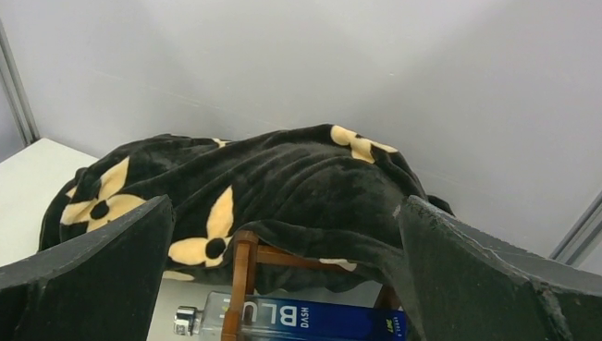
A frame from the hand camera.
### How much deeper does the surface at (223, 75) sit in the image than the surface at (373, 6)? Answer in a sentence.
Relative to the surface at (373, 6), the surface at (223, 75) is further back by 15.4cm.

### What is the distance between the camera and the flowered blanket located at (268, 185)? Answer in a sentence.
From the viewpoint of this photo, the flowered blanket located at (268, 185) is 53.3cm away.

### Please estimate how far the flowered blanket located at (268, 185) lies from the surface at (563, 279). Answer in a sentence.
Going straight from the flowered blanket located at (268, 185) to the surface at (563, 279) covers 46.8cm.

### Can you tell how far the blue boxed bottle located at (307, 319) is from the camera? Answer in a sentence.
The blue boxed bottle located at (307, 319) sits 49.4cm from the camera.

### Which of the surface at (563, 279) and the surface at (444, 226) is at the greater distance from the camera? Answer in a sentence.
Between the surface at (563, 279) and the surface at (444, 226), the more distant from the lens is the surface at (444, 226).

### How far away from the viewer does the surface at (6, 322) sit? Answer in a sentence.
The depth at the surface at (6, 322) is 6.1cm.

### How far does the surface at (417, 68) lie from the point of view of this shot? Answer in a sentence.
The distance between the camera and the surface at (417, 68) comes out to 60.6cm.

